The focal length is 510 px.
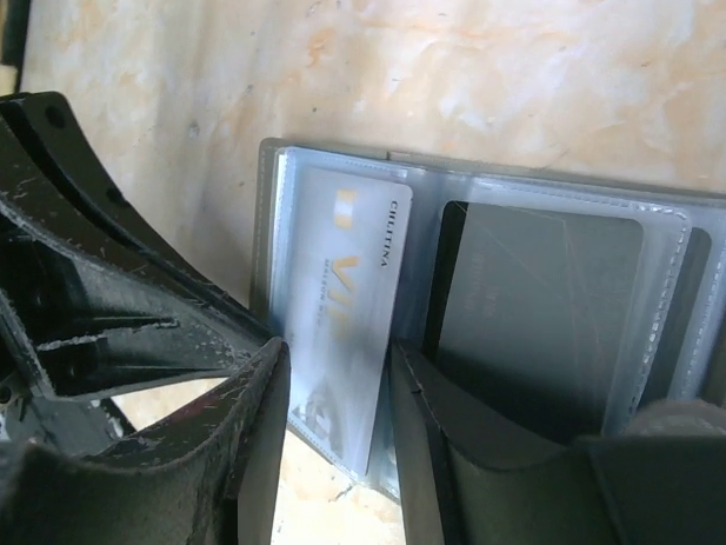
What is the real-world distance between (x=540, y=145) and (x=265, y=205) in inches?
4.34

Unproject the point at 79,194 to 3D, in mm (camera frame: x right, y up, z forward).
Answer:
(-96, 26, 169)

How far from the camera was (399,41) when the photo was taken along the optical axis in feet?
0.520

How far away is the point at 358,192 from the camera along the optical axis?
152 millimetres

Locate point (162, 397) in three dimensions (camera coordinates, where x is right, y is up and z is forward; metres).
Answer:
(-0.102, -0.064, 0.256)

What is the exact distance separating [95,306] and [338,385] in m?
0.090

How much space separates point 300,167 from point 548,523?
0.473ft

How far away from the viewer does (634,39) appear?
4.53 inches

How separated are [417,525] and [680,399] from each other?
0.059m

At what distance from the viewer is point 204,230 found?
0.756ft

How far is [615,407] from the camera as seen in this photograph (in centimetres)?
10.9

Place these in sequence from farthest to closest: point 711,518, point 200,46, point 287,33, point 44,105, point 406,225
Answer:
point 200,46, point 287,33, point 44,105, point 406,225, point 711,518

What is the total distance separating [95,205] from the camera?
0.171m

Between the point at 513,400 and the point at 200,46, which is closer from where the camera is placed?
the point at 513,400

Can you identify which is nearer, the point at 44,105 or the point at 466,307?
the point at 466,307

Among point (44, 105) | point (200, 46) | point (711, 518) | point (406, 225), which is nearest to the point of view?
point (711, 518)

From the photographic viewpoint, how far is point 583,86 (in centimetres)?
12.3

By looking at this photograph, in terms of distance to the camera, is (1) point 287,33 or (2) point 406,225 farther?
(1) point 287,33

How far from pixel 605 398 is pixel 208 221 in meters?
0.176

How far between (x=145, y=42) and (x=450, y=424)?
26.9cm

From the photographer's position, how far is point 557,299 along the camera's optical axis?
11.6 centimetres

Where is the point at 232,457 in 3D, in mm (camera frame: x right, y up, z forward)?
(-20, -28, 76)

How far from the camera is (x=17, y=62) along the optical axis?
1.312ft
